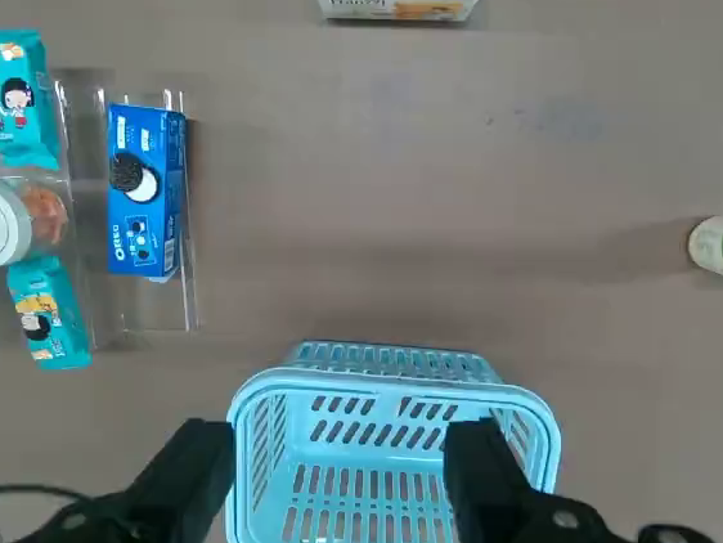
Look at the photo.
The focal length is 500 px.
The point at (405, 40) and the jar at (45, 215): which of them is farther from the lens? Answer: point at (405, 40)
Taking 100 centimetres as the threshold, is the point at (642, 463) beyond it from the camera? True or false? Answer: false
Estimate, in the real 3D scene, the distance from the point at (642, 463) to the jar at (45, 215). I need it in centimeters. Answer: 77.9
